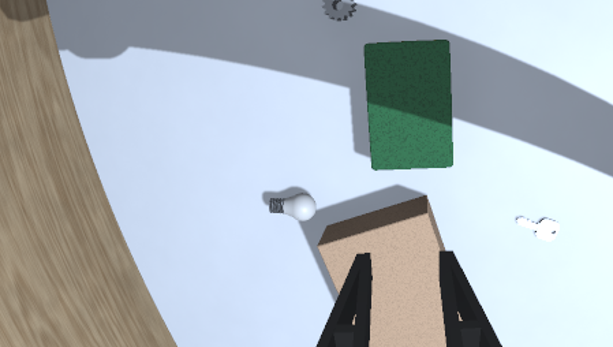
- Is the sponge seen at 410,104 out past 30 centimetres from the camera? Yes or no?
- Yes.
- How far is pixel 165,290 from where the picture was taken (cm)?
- 50.9 centimetres.
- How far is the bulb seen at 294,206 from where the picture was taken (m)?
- 0.421 metres.
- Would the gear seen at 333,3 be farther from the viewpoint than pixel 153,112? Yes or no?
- No.
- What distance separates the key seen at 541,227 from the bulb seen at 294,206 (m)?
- 0.223 metres.
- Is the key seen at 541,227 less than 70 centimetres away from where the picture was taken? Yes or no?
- Yes.
